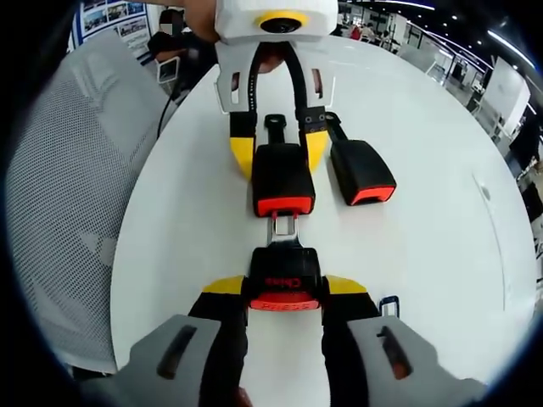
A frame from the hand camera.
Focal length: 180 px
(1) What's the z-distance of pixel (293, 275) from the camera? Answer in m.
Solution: Depth: 0.112 m.
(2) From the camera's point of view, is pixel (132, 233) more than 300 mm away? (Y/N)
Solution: N.
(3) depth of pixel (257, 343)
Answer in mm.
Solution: It's roughly 108 mm from the lens.
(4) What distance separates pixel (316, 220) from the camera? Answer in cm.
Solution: Close to 16.3 cm.
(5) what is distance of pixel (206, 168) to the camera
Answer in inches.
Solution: About 7.6 in.
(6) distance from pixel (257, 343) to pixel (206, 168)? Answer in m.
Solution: Around 0.184 m, point to point.
